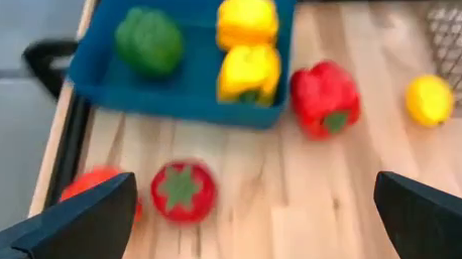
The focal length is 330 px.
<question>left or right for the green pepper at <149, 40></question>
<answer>Left</answer>
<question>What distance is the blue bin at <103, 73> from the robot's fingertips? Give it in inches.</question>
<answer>Approx. 15.2 in</answer>
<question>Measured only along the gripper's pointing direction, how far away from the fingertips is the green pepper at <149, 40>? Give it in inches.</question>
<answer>Approx. 11.9 in</answer>
